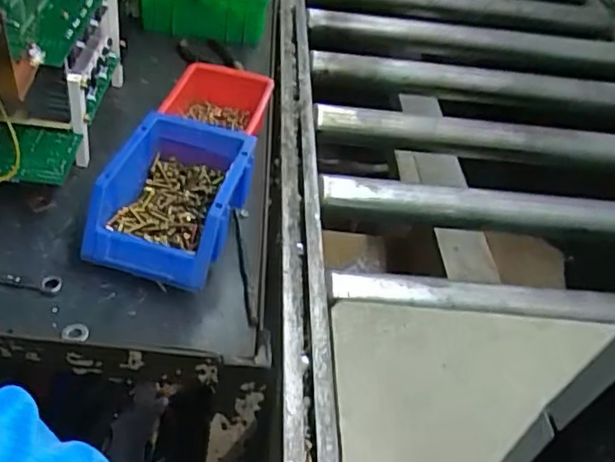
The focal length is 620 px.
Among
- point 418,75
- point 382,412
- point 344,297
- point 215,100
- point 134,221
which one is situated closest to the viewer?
point 382,412

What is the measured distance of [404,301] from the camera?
59.1 cm

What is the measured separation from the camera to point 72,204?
0.582m

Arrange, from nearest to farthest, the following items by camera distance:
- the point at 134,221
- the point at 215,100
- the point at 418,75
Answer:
the point at 134,221 < the point at 215,100 < the point at 418,75

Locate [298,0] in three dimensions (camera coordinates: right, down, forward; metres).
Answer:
(-0.017, -0.383, 1.041)

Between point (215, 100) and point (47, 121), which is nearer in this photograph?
point (47, 121)

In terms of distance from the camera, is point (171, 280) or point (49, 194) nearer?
point (171, 280)

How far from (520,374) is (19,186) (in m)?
0.459

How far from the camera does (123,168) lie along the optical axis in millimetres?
519

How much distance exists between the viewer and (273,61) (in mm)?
881

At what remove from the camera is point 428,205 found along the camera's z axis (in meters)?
0.717

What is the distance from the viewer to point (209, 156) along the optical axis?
22.73 inches

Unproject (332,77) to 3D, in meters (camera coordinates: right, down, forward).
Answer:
(0.035, -0.226, 0.923)

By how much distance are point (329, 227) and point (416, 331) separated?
27.84 inches

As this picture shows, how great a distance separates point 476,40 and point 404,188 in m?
0.513

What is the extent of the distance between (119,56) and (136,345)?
0.375m

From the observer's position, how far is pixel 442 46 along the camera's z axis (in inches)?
43.36

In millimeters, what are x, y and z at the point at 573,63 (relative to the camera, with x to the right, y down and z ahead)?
(453, -287, 1107)

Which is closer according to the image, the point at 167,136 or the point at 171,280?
the point at 171,280

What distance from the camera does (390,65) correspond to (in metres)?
0.921

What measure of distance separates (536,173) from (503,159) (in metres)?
0.063

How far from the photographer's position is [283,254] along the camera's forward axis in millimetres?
588

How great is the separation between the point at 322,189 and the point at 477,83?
0.406 meters
